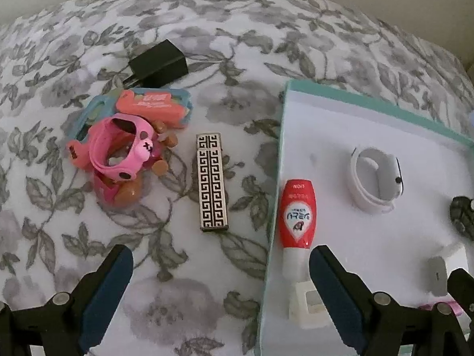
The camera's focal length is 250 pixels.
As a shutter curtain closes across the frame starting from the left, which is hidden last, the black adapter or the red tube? the red tube
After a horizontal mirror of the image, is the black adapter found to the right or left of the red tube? right
